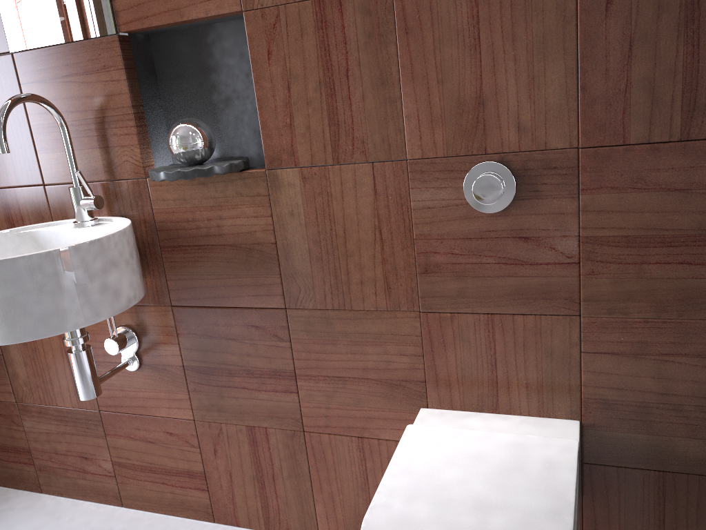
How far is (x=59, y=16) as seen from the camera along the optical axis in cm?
137

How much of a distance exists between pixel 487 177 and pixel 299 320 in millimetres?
541

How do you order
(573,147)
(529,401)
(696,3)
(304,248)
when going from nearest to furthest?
(696,3) < (573,147) < (529,401) < (304,248)

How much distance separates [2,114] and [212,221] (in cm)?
47

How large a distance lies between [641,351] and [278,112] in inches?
33.4

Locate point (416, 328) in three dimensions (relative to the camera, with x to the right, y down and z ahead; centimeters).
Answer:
(13, 13, 130)

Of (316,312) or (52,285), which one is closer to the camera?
(52,285)

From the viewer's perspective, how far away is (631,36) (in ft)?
3.28

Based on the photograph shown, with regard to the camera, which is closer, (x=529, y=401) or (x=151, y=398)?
(x=529, y=401)

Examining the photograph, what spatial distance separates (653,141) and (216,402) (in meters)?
1.15

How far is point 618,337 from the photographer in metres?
1.15

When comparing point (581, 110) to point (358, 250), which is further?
point (358, 250)

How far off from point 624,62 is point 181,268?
3.39ft

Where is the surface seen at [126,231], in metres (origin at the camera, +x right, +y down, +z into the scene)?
(-0.49, -0.07, 1.32)

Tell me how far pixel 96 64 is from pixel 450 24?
809 mm

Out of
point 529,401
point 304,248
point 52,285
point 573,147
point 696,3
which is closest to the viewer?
point 696,3

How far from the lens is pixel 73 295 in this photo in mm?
1197

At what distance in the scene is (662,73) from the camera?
1000 millimetres

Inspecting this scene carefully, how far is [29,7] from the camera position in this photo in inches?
55.0

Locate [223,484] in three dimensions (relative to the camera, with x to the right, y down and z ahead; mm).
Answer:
(-346, 584, 1627)

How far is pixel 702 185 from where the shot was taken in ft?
3.37

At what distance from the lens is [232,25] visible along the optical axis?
137cm

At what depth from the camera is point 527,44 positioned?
1063 mm
